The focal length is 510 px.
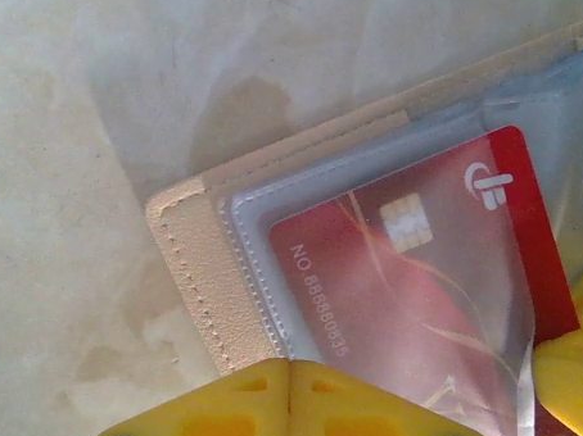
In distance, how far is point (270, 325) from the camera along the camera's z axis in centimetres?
11.6

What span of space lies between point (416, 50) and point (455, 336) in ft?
0.20

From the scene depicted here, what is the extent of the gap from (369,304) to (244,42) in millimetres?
59

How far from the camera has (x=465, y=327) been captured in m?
0.11

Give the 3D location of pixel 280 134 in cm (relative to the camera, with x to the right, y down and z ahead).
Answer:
(-0.2, -1.8, 10.6)

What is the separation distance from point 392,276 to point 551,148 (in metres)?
0.05

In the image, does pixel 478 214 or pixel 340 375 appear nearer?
pixel 340 375

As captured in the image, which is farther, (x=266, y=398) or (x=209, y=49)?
(x=209, y=49)

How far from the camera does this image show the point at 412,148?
0.350 feet

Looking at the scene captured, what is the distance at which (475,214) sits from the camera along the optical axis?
0.346 ft

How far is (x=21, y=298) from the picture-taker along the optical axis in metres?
0.10

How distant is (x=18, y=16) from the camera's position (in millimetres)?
91

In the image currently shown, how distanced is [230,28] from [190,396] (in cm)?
6.8

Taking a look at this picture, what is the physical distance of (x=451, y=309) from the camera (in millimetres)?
109

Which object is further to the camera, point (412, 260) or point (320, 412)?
point (412, 260)

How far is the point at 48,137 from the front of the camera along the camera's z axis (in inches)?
3.82

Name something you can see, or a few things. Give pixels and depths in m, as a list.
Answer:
- red credit card (423, 277): 0.107 m
- tan card holder (193, 277): 0.110 m

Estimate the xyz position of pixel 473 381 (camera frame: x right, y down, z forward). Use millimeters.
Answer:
(41, 37, 114)
